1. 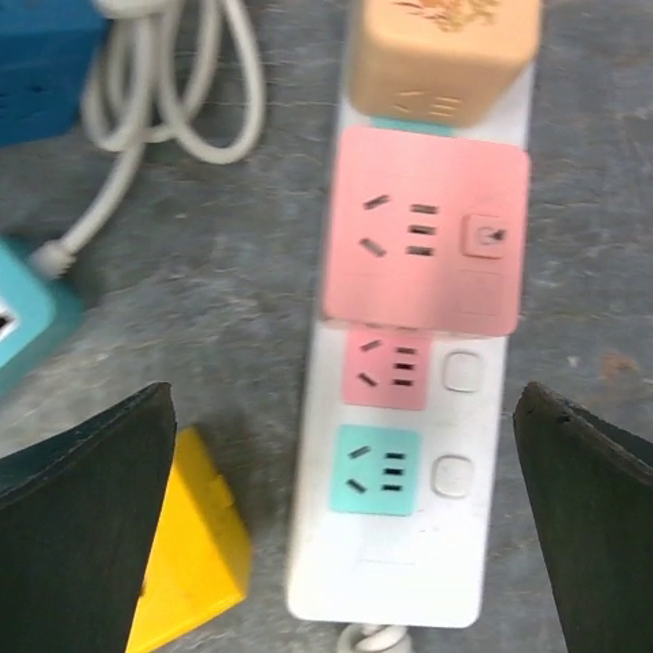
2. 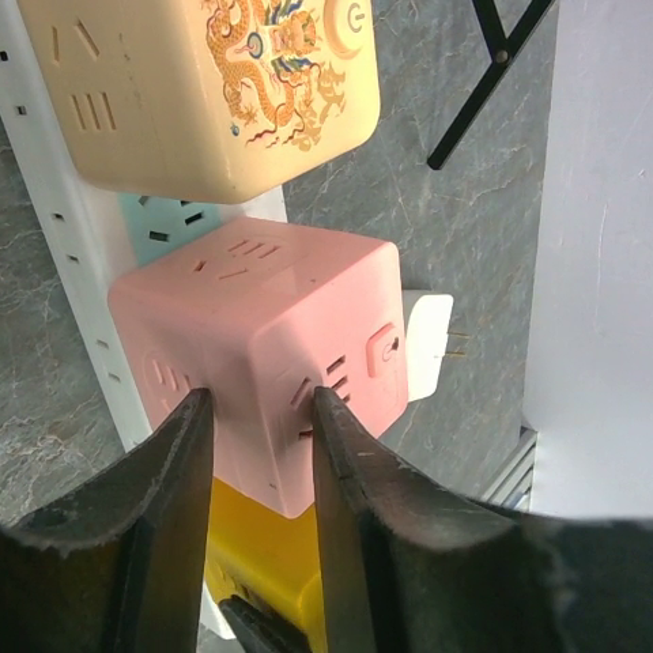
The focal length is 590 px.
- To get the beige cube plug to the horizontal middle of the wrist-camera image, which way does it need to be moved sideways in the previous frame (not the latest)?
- left
